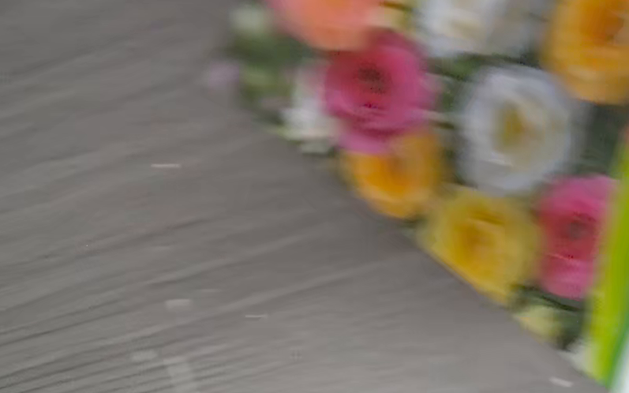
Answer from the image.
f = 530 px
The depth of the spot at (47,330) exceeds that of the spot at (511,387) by 4.7 centimeters.
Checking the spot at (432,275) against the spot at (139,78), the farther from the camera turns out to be the spot at (139,78).
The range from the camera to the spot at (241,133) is 17.3 centimeters.
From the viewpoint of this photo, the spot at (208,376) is 17.7 centimeters away.
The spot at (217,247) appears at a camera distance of 17.6 centimeters.
